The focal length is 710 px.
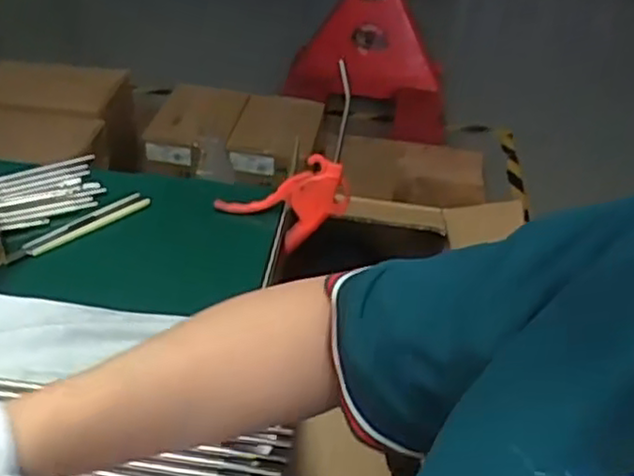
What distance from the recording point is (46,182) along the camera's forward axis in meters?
0.701

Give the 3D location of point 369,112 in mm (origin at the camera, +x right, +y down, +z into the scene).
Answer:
(166, -399, 2286)

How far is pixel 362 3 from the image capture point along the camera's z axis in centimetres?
199.8

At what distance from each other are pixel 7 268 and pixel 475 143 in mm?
1599

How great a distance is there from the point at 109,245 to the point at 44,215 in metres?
0.077

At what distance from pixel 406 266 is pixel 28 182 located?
47.6cm

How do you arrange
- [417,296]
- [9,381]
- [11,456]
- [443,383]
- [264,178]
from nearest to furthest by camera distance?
[11,456] < [443,383] < [417,296] < [9,381] < [264,178]

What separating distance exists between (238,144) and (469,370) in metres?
1.212

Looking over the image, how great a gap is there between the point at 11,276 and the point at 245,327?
35.8 centimetres

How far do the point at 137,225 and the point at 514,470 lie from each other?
0.481 metres

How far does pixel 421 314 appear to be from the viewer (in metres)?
0.336

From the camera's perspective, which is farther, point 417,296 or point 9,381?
point 9,381

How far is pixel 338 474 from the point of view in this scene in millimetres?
685

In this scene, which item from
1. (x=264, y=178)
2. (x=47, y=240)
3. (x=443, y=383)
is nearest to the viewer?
(x=443, y=383)

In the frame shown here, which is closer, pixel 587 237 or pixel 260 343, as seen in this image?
pixel 587 237

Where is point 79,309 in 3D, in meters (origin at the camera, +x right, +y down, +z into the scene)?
(-0.192, 0.058, 0.558)

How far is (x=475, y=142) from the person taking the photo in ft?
6.623

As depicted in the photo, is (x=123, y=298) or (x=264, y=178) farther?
(x=264, y=178)

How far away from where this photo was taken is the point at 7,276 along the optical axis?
623 millimetres

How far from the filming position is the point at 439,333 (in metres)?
0.322

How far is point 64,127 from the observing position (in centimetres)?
145.9

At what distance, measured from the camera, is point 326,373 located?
15.37 inches

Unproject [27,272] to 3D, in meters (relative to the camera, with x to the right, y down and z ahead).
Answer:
(-0.264, 0.031, 0.630)
